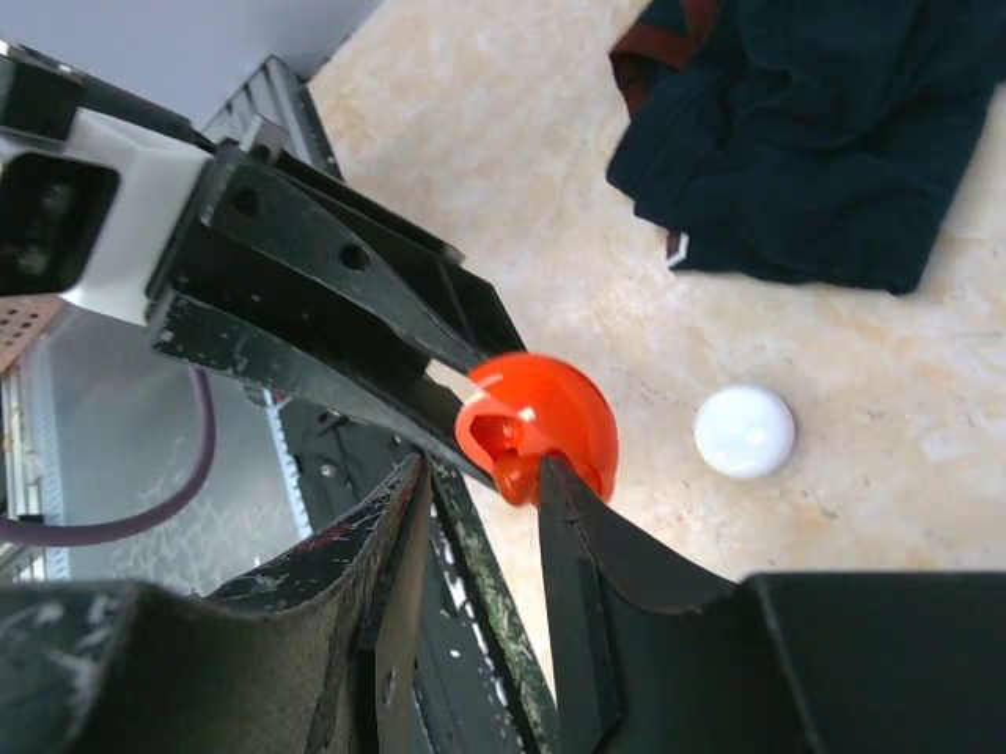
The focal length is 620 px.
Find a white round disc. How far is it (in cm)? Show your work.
Pixel: (745, 431)
Endpoints: (693, 431), (794, 431)
Size in pixels = 794 - 693 = 101 px
Real size ≈ 4.9 cm
Depth = focal length × real size / size in pixels = 620 × 4.9 / 101 = 30.1 cm
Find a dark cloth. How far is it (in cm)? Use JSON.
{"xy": [802, 137], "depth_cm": 29.9}
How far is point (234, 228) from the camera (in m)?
0.170
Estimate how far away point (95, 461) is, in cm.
66.9
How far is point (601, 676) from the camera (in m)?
0.068
